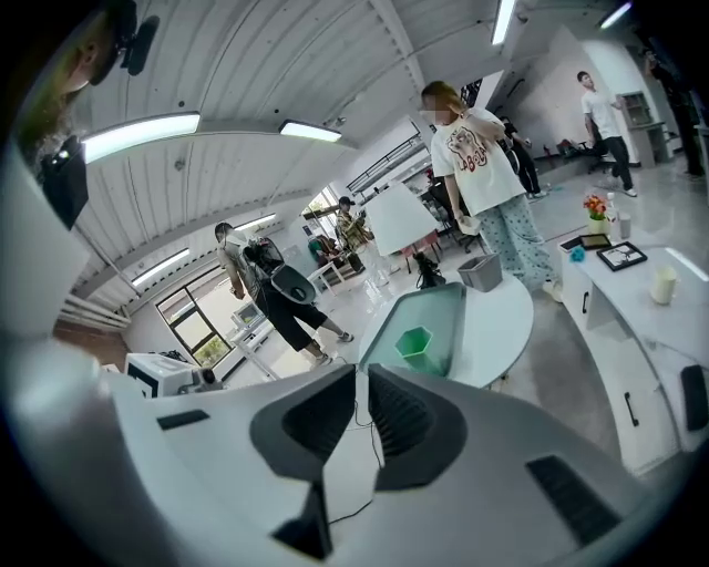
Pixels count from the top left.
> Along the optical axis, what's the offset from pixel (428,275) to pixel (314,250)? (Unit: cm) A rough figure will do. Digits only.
379
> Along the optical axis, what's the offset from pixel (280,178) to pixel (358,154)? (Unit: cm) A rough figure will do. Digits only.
52
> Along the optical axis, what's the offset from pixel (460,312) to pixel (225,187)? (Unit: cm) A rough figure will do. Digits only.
171
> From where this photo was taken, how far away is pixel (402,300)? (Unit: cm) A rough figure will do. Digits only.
61
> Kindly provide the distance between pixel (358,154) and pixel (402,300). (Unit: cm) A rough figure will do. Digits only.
416
